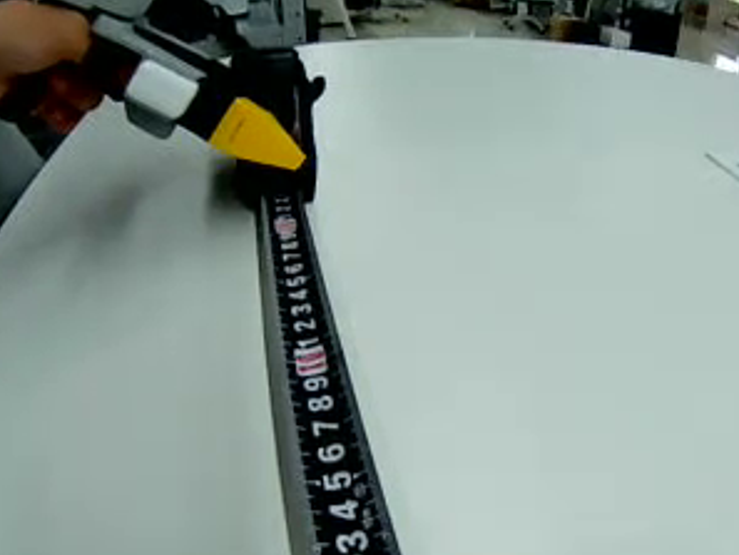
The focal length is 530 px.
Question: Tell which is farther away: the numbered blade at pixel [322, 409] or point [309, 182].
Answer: Point [309, 182] is deeper.

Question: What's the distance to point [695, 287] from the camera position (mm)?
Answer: That's 244 millimeters.

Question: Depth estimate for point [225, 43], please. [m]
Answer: Somewhere near 1.110 meters.

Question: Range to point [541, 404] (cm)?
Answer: I'd say 18.6 centimeters.

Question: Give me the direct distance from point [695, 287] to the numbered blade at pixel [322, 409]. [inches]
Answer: approx 8.2 inches

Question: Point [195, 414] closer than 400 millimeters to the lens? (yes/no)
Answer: Yes

